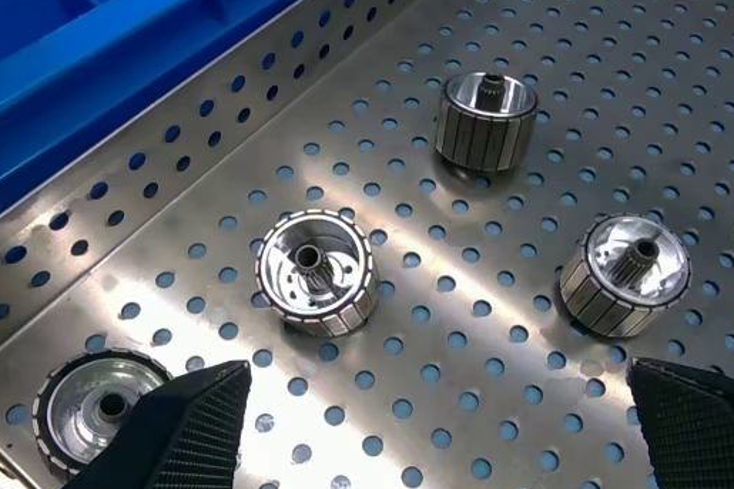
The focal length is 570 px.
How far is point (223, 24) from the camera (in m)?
0.199
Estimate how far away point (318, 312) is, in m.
0.181
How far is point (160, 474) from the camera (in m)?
0.066
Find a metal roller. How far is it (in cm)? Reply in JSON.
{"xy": [629, 270], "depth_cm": 18.7}
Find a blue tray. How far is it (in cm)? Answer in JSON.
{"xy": [46, 57], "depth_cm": 15.9}
